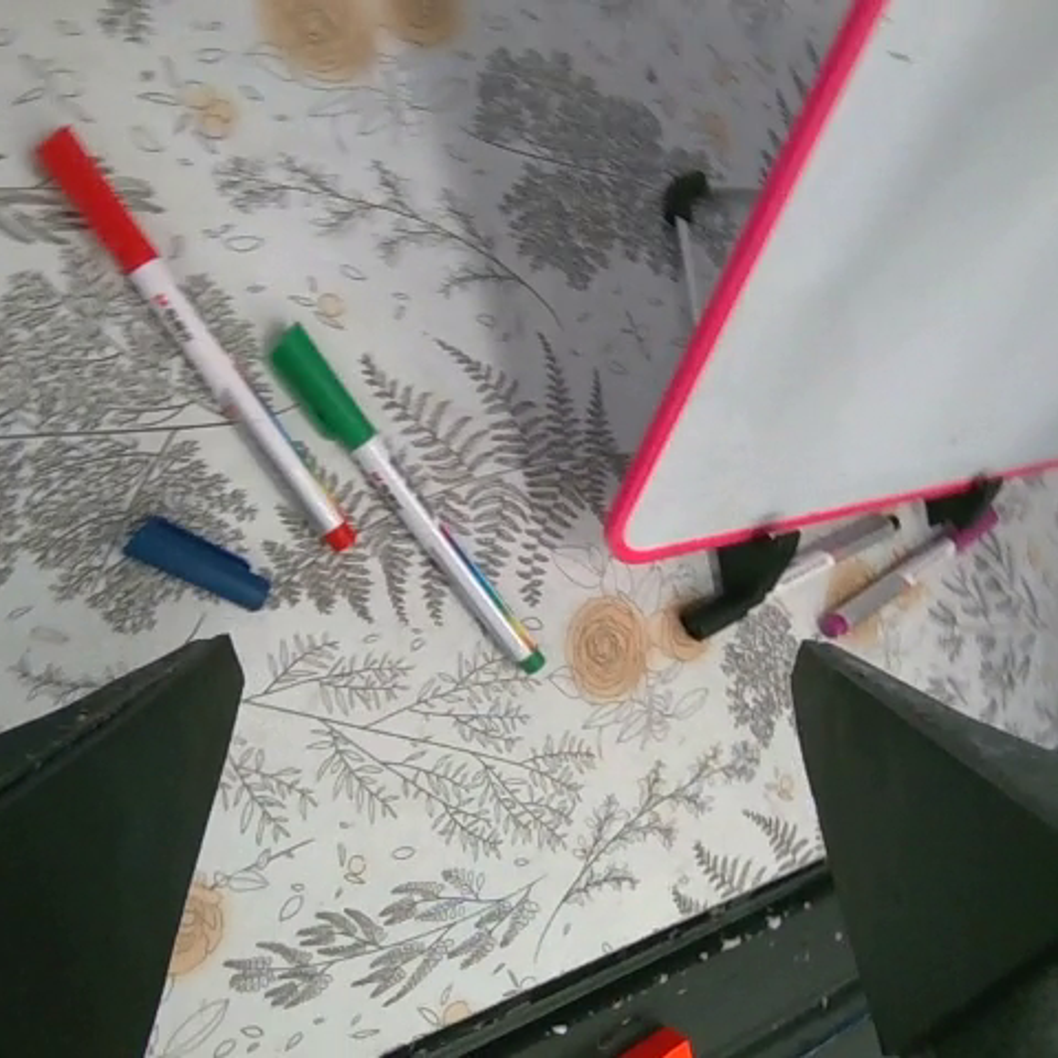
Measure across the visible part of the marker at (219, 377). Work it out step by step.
Real size ≈ 13.9 cm
Edge pixels: (50, 138), (342, 550)
Size in the image = √((342 - 50)² + (550 - 138)²) = 505 px
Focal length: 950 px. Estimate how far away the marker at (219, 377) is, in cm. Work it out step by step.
Depth = focal length × real size / size in the image = 950 × 13.9 / 505 = 26.1 cm
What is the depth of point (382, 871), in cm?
30.6
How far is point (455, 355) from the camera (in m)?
0.330
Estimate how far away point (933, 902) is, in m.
0.097
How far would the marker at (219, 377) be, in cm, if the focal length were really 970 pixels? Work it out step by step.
Depth = focal length × real size / size in the image = 970 × 13.9 / 505 = 26.7 cm
